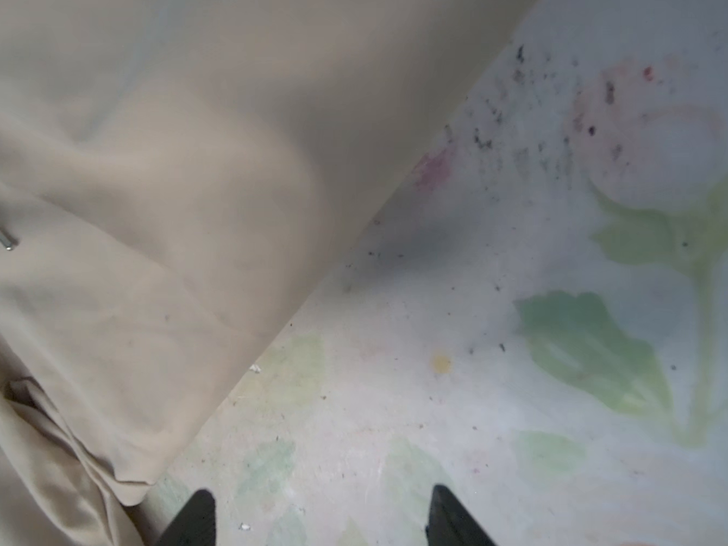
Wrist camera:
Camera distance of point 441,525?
Approximately 0.088 meters.
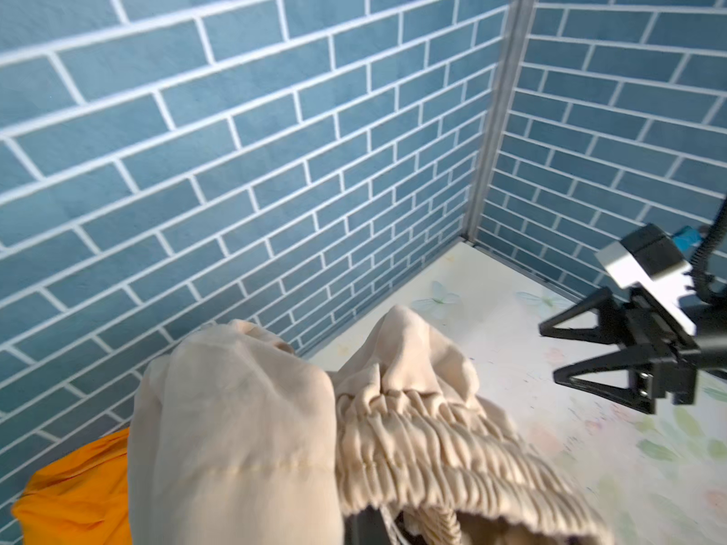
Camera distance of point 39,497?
Approximately 0.371 meters.
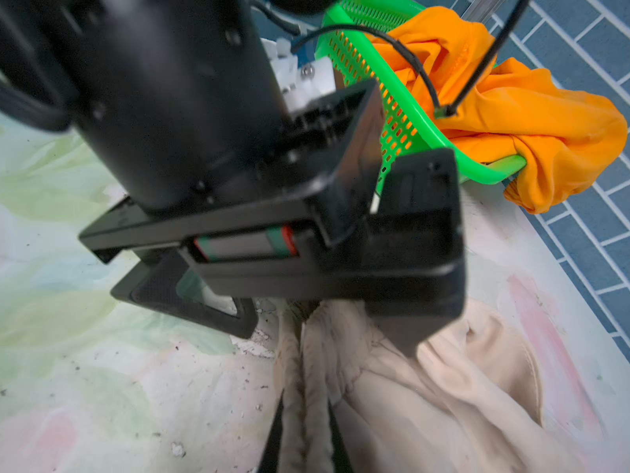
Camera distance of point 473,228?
Approximately 0.383 meters.
